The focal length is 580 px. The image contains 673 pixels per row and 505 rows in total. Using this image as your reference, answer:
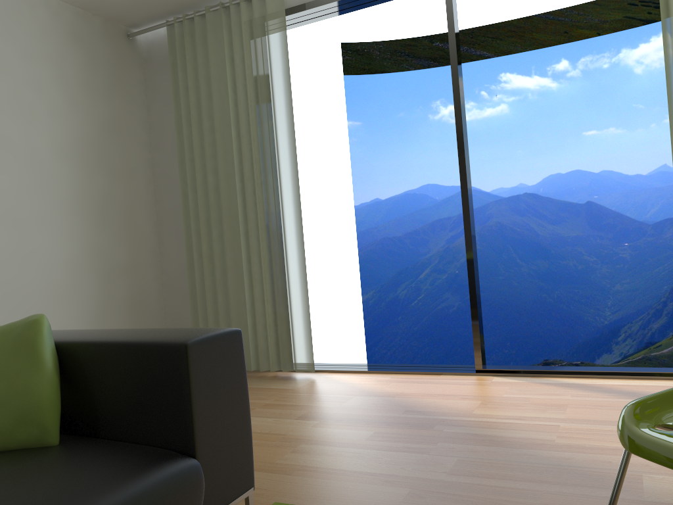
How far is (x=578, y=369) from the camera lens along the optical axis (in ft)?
10.9

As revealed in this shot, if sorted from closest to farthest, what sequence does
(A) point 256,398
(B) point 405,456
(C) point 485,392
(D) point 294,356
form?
1. (B) point 405,456
2. (C) point 485,392
3. (A) point 256,398
4. (D) point 294,356

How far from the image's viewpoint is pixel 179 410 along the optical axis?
1.49 m

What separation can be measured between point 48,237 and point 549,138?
7631 millimetres

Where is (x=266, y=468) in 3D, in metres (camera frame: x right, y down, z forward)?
(-0.27, 0.83, 2.25)

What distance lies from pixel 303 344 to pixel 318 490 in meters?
1.89

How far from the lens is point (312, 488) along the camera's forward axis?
6.64 feet

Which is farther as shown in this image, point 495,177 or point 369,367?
point 495,177

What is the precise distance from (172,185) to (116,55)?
1028 mm

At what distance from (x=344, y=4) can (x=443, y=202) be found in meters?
6.07

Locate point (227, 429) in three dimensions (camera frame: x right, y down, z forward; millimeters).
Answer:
(-298, 486, 1599)

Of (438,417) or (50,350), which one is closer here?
(50,350)

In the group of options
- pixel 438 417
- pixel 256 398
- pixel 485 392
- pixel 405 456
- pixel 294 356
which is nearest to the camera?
pixel 405 456

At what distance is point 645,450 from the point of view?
1.12 meters

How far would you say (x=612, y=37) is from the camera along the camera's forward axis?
8634mm

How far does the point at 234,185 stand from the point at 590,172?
666cm

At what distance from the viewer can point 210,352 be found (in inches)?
61.3

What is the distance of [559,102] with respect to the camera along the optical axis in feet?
29.5

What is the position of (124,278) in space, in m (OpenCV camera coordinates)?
(-1.54, 0.19, 4.23)

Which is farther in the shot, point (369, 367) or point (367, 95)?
point (367, 95)

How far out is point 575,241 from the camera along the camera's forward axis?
898 centimetres

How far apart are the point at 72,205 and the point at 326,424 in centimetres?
233

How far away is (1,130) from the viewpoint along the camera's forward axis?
3.47 meters
